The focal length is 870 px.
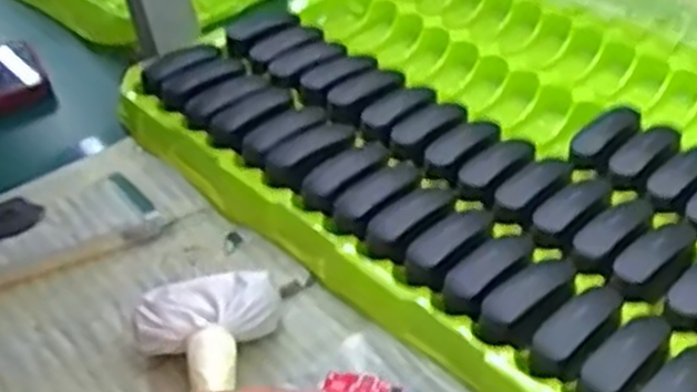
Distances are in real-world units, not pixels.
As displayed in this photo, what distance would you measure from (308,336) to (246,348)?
0.035 m

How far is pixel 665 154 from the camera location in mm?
541

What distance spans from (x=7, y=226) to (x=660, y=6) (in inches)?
19.66

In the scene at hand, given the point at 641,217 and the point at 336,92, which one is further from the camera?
the point at 336,92

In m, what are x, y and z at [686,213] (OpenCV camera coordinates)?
(0.200, 0.010, 0.498)

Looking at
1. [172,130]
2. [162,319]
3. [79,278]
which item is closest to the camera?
[162,319]

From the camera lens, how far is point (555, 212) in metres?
0.510

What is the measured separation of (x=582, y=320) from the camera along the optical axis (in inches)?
17.22

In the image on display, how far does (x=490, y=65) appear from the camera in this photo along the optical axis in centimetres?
66.9

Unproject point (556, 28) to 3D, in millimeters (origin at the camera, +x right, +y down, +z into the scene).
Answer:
(167, -135, 692)

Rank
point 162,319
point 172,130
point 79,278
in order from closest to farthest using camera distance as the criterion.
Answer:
point 162,319
point 79,278
point 172,130

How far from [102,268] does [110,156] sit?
4.56 inches

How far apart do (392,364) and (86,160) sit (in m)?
0.305

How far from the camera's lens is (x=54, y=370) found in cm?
50.6

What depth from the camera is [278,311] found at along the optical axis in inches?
20.24

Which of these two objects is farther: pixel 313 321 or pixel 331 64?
pixel 331 64

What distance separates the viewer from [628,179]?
20.77 inches

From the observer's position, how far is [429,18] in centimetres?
72.3

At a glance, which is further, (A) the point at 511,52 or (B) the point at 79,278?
(A) the point at 511,52

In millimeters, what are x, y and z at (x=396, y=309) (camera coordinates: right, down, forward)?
(27, 63, 482)

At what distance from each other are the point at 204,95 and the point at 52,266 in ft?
0.497

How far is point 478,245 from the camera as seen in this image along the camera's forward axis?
1.604 feet

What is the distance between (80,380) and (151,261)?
9.2cm
